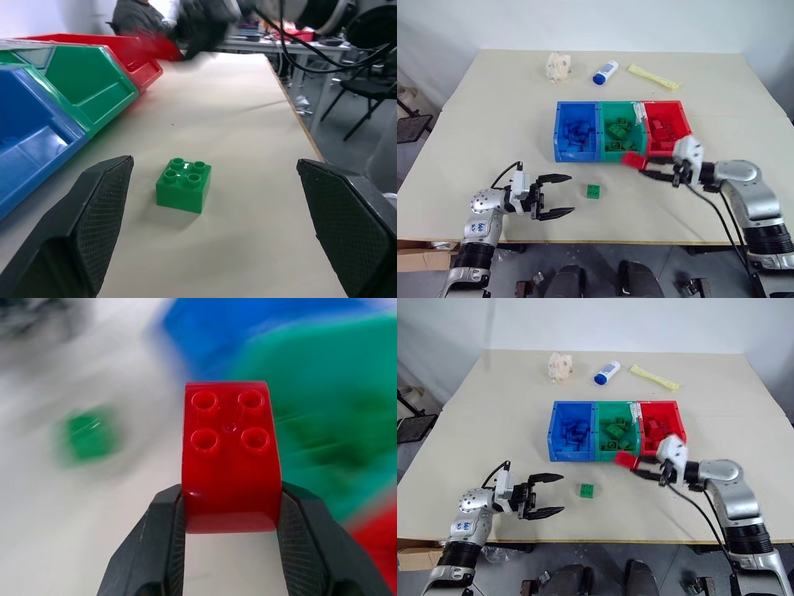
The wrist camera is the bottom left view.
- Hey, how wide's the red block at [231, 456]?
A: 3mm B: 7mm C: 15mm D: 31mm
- D
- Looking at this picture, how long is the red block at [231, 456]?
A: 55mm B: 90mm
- A
